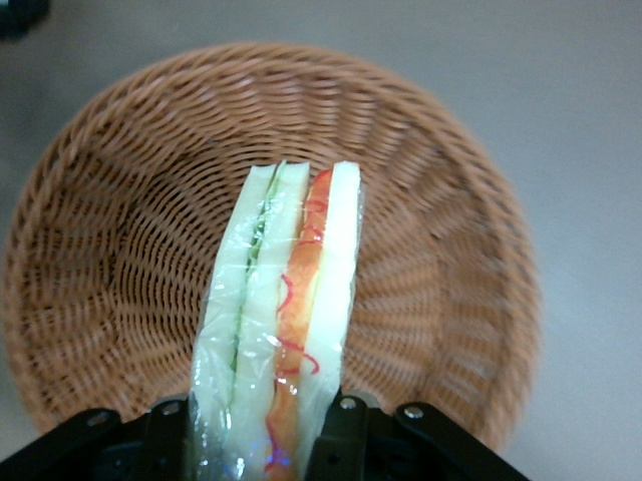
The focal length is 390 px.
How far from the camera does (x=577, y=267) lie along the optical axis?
257 millimetres

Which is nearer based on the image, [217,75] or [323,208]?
[323,208]

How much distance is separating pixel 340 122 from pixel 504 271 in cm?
11.9

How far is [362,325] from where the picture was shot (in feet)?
0.820

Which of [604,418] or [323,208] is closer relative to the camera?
[323,208]

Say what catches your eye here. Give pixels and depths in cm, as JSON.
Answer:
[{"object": "sandwich", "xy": [285, 322], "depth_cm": 11.7}, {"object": "basket", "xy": [441, 251], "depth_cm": 23.8}]

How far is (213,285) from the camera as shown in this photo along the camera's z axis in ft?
0.415

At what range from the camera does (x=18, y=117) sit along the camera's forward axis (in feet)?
0.838

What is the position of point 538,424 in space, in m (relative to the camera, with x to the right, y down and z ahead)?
(0.151, 0.126, 0.272)

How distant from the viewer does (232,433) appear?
0.352 ft

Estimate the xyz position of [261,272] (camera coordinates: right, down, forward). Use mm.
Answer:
(-20, 9, 125)

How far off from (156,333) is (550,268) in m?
0.266

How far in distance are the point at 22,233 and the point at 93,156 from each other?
0.055 metres

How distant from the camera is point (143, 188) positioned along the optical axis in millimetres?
243

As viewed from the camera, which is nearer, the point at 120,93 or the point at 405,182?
the point at 120,93

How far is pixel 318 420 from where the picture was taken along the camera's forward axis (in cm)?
11.0

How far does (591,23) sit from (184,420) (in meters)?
0.302

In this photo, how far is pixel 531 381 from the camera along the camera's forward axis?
0.674 feet
